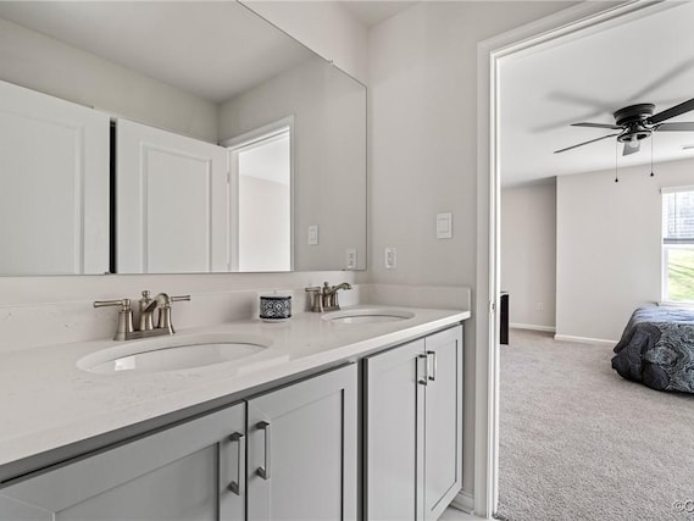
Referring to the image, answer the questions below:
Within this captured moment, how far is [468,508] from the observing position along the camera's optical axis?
157 cm

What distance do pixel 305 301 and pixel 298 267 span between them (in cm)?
16

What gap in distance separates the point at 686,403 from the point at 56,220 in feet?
13.1

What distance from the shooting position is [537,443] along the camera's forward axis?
6.95ft

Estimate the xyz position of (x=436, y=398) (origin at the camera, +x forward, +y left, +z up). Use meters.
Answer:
(1.37, -0.34, -0.52)

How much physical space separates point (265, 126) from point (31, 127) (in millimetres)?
777

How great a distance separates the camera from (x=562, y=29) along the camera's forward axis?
4.56 feet

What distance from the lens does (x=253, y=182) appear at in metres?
1.50

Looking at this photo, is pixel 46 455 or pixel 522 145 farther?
pixel 522 145

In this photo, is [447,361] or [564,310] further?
[564,310]

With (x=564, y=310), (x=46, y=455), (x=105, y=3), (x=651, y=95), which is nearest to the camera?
(x=46, y=455)

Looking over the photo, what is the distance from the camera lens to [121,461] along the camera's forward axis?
573 millimetres

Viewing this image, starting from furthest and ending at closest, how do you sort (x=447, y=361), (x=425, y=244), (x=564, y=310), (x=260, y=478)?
(x=564, y=310) → (x=425, y=244) → (x=447, y=361) → (x=260, y=478)

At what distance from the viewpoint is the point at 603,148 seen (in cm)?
383

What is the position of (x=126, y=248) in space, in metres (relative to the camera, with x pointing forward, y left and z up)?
(1.10, 0.65, 0.04)

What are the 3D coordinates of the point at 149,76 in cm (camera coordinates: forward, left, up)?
(119, 63, 59)

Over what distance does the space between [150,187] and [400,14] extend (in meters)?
1.54

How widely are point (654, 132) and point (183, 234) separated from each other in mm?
3954

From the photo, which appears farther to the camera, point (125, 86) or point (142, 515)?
point (125, 86)

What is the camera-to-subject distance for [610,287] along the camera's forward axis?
15.7 feet

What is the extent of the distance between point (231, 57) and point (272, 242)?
0.72 metres

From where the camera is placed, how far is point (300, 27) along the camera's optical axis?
166cm

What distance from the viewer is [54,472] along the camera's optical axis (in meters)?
0.51
